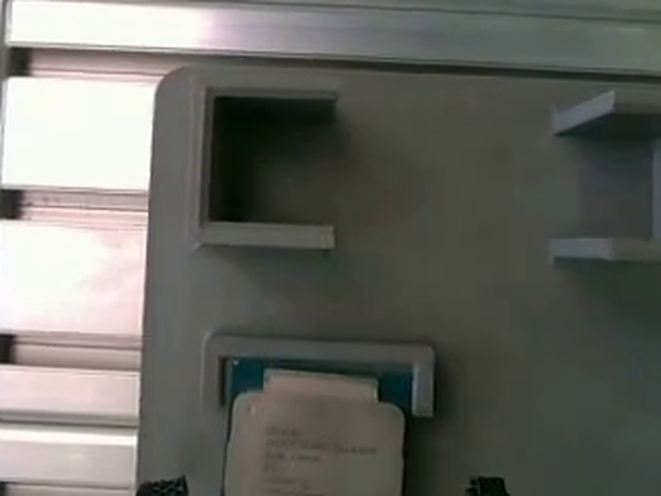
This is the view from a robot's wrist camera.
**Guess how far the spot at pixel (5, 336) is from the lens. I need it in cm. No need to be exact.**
Depth: 22 centimetres.

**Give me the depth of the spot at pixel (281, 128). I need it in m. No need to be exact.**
0.22 metres or so.

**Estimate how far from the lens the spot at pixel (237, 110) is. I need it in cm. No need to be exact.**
I'd estimate 20 centimetres.

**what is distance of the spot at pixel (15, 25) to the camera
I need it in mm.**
Depth: 220 millimetres.

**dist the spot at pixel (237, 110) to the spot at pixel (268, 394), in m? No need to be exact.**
Straight line: 0.07 metres.

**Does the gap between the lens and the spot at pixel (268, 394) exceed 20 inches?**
No

